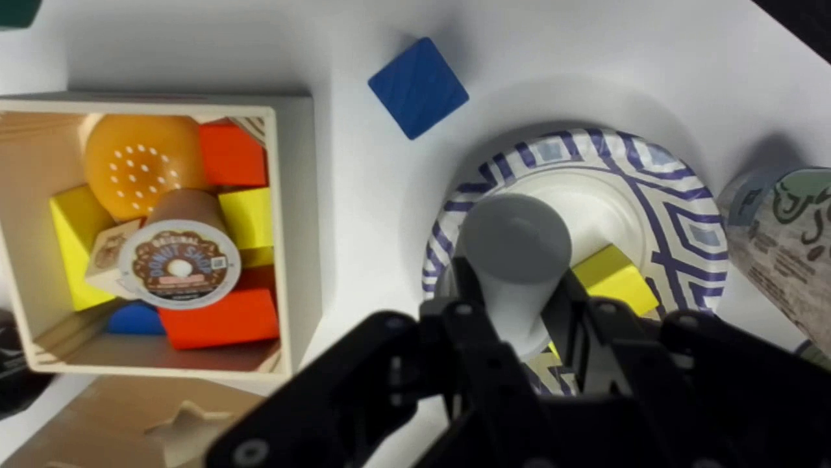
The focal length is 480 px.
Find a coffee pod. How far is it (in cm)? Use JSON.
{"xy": [180, 262], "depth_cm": 21.9}
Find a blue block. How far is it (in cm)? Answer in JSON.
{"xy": [417, 86], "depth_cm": 19.0}
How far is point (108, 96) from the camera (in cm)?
22.4
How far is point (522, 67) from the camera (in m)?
0.242
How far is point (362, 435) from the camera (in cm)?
10.6
